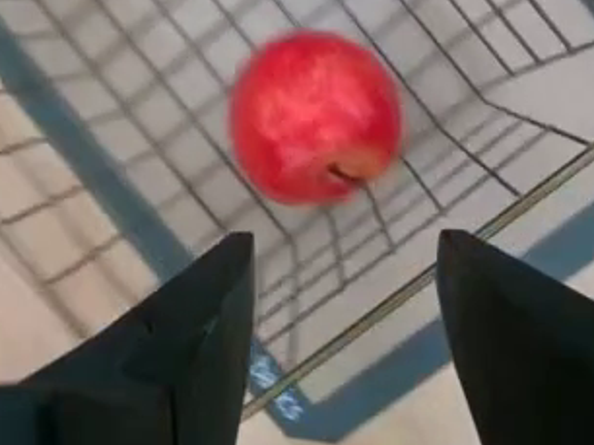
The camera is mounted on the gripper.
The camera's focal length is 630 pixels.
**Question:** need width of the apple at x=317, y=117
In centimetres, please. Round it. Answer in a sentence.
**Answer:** A gripper closing on the apple at x=317, y=117 needs an opening of about 8 cm.

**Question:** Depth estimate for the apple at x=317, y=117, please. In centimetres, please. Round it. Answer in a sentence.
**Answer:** The apple at x=317, y=117 appears at a camera distance of 27 cm.

